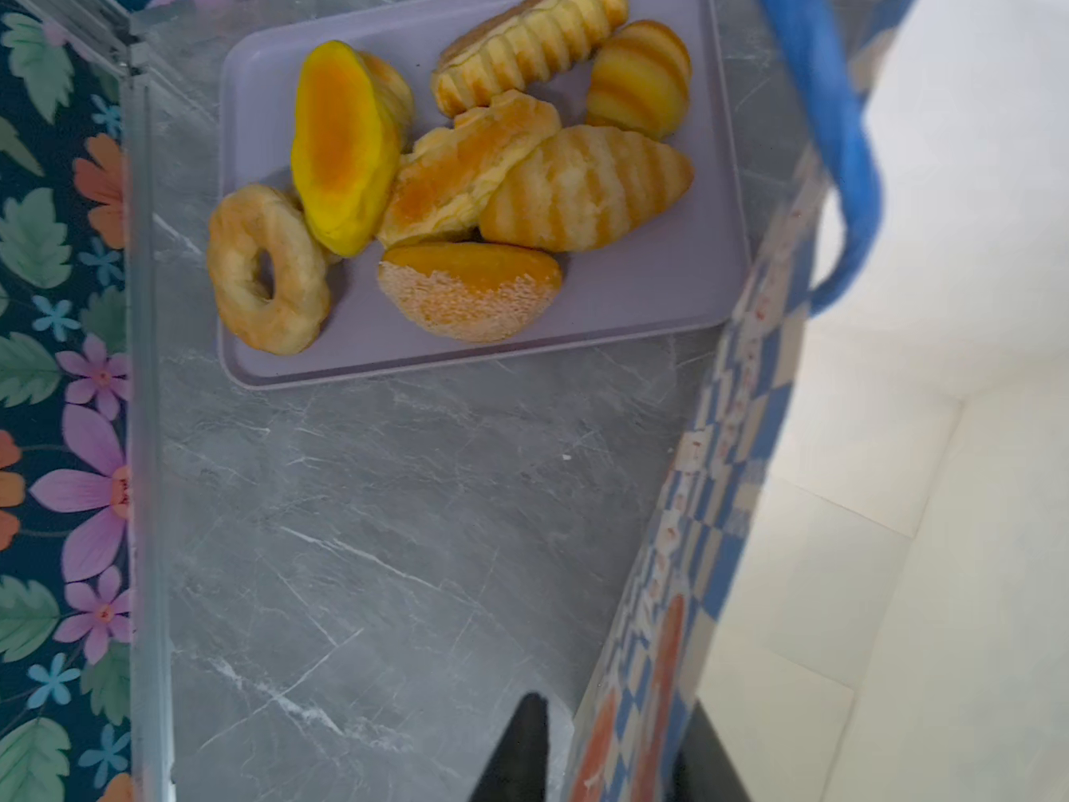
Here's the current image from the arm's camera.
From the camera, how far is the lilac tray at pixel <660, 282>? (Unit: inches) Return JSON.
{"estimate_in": 14.7}
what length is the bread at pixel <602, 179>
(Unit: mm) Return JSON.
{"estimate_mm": 119}
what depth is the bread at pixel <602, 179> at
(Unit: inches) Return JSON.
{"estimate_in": 12.6}
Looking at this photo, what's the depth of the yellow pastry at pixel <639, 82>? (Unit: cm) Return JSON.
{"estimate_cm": 34.4}
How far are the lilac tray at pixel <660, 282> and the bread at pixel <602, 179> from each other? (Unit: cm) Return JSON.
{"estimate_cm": 8.0}
